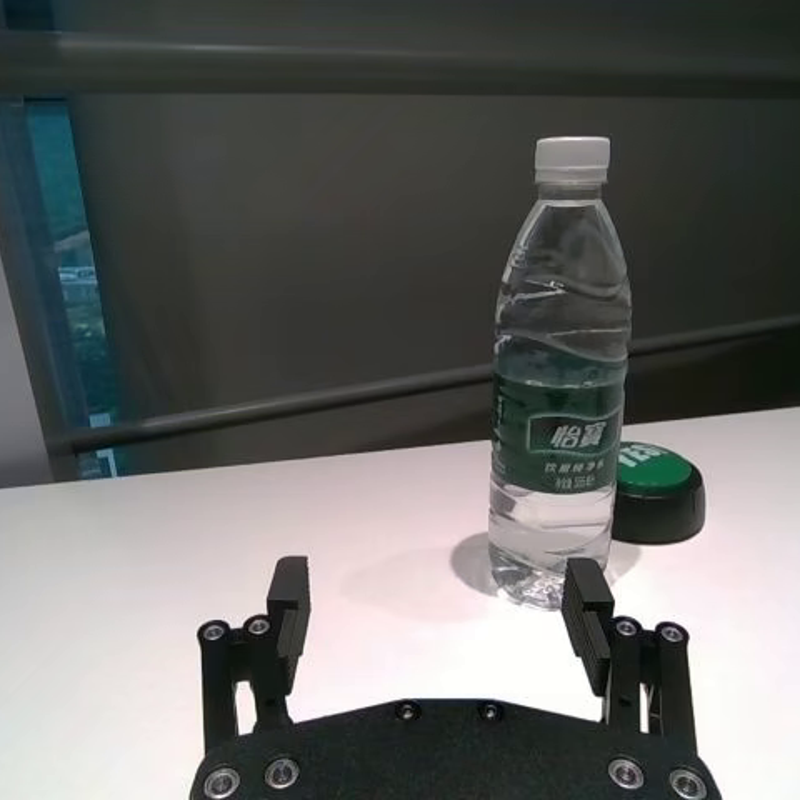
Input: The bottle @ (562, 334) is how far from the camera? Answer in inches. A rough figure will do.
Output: Approximately 11 inches.
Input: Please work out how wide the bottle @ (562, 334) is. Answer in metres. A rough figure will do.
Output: Approximately 0.06 metres.
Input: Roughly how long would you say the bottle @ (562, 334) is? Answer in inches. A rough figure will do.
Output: Approximately 9 inches.
